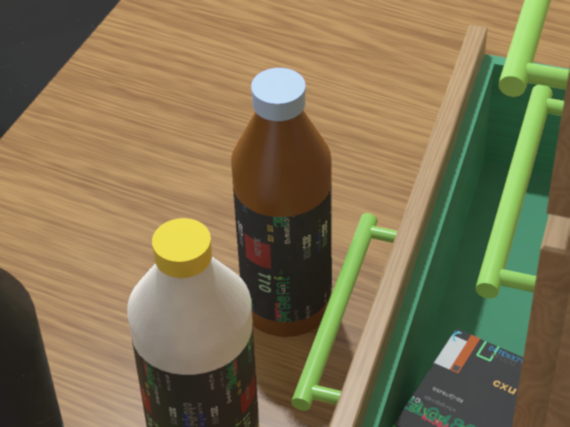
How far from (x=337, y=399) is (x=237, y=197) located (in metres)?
0.14

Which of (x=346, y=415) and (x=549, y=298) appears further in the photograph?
(x=346, y=415)

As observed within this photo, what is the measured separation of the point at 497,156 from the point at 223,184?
0.19 metres

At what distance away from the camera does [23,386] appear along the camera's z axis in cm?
59.3

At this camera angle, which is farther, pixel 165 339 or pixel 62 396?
pixel 62 396

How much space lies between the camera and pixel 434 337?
86.7 centimetres

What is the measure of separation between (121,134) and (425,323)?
0.31 metres

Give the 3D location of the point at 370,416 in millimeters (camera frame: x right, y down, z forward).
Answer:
(44, 105, 718)

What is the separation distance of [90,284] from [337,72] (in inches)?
10.63

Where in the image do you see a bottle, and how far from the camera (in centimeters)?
(283,208), 80.3 centimeters

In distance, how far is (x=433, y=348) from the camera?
0.86 metres

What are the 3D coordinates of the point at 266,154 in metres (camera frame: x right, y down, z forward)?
(-0.010, -0.033, 0.786)

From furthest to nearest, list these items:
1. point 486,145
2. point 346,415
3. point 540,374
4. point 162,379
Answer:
point 486,145 → point 162,379 → point 346,415 → point 540,374

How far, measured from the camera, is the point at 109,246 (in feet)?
3.10

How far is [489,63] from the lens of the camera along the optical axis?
908 mm

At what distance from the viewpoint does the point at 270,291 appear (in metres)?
0.86

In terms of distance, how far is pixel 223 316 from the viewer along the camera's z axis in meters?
0.73

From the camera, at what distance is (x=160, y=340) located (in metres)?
0.73
